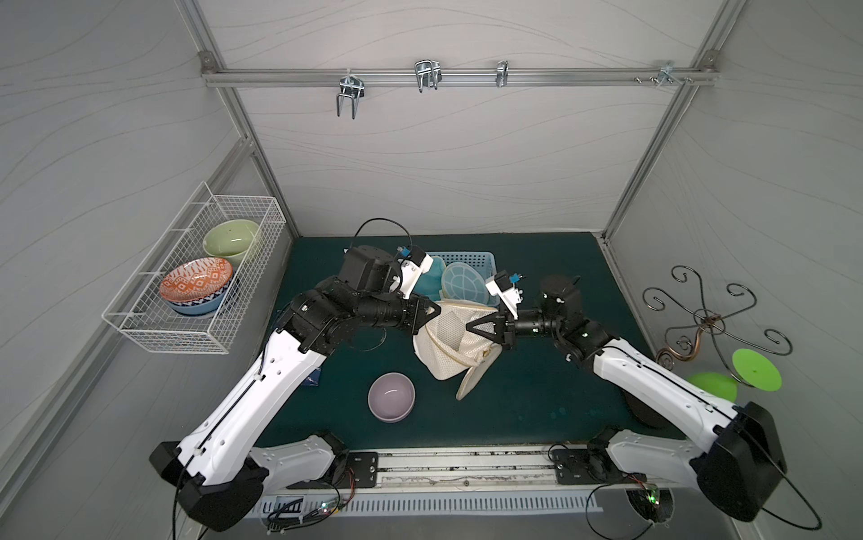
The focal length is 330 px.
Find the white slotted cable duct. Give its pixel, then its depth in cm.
(405, 503), 71.5 cm
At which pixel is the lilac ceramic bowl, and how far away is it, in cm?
(391, 395), 84.8 cm
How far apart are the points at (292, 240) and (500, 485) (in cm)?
103.3
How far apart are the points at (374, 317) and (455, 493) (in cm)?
49.5
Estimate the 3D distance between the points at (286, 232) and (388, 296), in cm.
84.3
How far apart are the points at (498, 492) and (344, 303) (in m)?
0.582
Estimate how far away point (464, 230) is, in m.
1.249
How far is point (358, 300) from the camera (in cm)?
46.6
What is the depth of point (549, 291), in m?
0.594
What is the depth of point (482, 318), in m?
0.679
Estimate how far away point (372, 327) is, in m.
0.519
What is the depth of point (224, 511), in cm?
38.5
